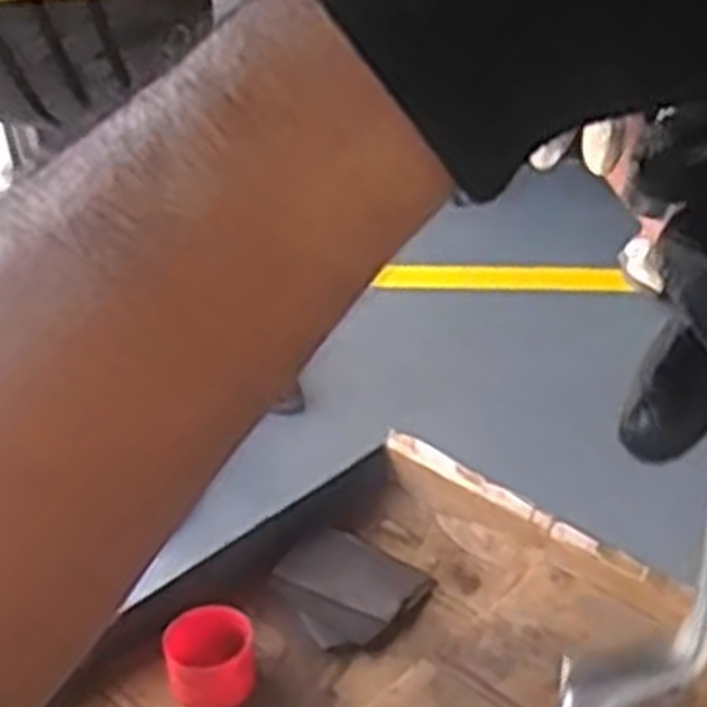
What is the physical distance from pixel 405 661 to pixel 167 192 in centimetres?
77.9

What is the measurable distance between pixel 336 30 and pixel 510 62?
0.029 m

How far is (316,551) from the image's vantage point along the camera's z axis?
1043 millimetres

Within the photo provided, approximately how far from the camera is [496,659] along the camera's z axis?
0.909 m

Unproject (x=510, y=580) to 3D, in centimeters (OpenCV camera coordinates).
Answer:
(13.0, 18.7, 99.4)

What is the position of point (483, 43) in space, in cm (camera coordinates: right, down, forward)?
(2.1, -5.0, 20.0)

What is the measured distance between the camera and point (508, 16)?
200 millimetres

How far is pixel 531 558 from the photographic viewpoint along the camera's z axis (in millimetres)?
998

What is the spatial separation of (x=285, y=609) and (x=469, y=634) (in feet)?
0.516

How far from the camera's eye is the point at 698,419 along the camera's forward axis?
0.766ft

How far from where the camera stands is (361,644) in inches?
37.83

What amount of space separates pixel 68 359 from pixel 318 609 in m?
0.804

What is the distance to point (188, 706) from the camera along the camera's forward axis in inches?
35.47

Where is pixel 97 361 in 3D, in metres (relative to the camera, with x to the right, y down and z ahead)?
(-0.044, 0.002, 0.215)

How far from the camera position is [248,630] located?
934 mm

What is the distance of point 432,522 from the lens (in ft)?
3.475
